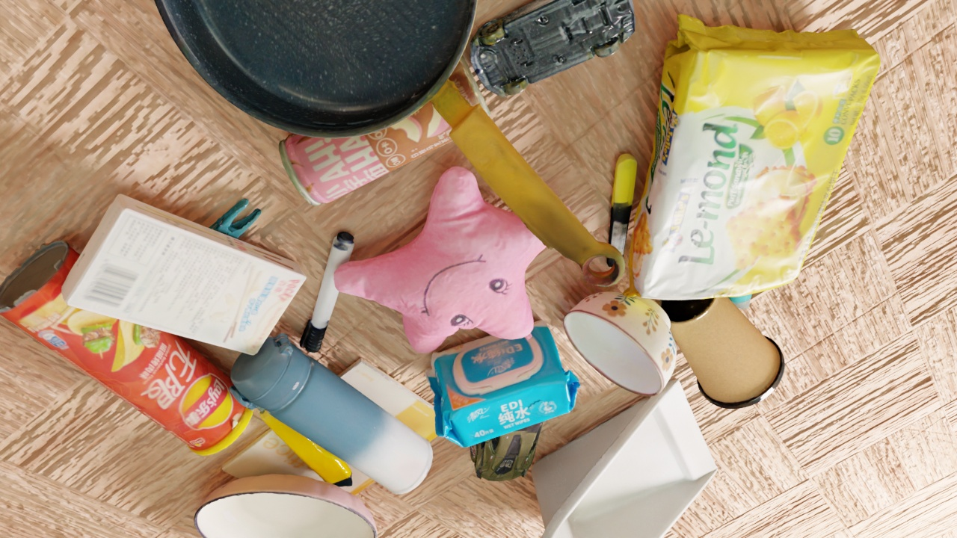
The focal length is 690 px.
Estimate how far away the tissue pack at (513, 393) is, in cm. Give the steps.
Edge pixels: (435, 427), (578, 379)
Actual size parallel to the image plane ~ 14.6 cm
Apparent size = sqrt((578 - 435)**2 + (427 - 379)**2) = 151 px
Distance = focal length * actual size / apparent size = 690 * 14.6 / 151 = 66.7 cm
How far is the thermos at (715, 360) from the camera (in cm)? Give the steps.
Edge pixels: (698, 299), (752, 405)
Actual size parallel to the image plane ~ 12.1 cm
Apparent size = sqrt((752 - 698)**2 + (405 - 299)**2) = 119 px
Distance = focal length * actual size / apparent size = 690 * 12.1 / 119 = 70.2 cm
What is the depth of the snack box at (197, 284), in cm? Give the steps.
Edge pixels: (85, 245), (279, 321)
Actual size parallel to the image plane ~ 16.1 cm
Apparent size = sqrt((279 - 85)**2 + (321 - 245)**2) = 208 px
Distance = focal length * actual size / apparent size = 690 * 16.1 / 208 = 53.4 cm
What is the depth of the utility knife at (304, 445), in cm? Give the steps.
Edge pixels: (260, 416), (351, 477)
Actual size parallel to the image plane ~ 11.2 cm
Apparent size = sqrt((351 - 260)**2 + (477 - 416)**2) = 110 px
Distance = focal length * actual size / apparent size = 690 * 11.2 / 110 = 70.3 cm
